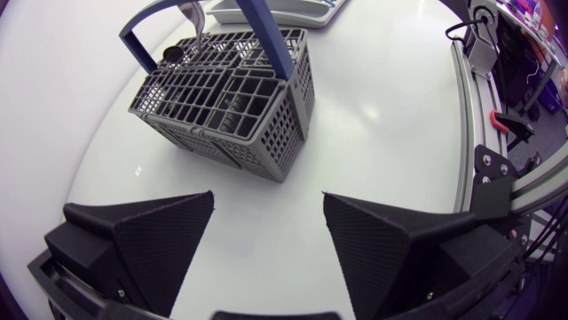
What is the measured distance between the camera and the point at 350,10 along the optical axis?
395 millimetres

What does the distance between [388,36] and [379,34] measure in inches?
0.78

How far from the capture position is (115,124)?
0.443 m

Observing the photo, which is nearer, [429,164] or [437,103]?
[429,164]

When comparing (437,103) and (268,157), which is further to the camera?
(437,103)

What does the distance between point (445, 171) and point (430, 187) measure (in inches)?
1.36

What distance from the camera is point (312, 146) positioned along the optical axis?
264 millimetres

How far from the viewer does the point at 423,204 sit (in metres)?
0.189

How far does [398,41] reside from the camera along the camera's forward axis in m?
0.313

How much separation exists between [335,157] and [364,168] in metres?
0.039

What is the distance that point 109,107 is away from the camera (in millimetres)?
517

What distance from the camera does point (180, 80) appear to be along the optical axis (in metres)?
0.217

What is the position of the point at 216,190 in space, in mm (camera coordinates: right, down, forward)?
(-84, 64, 271)

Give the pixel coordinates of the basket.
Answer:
(225, 98)

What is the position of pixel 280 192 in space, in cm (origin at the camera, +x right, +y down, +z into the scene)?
(0.7, 5.9, 24.7)

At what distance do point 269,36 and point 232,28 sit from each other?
43.3 centimetres

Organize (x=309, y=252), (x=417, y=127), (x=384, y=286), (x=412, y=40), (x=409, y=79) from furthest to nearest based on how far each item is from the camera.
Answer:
(x=412, y=40), (x=409, y=79), (x=417, y=127), (x=309, y=252), (x=384, y=286)

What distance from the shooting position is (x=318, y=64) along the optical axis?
329mm
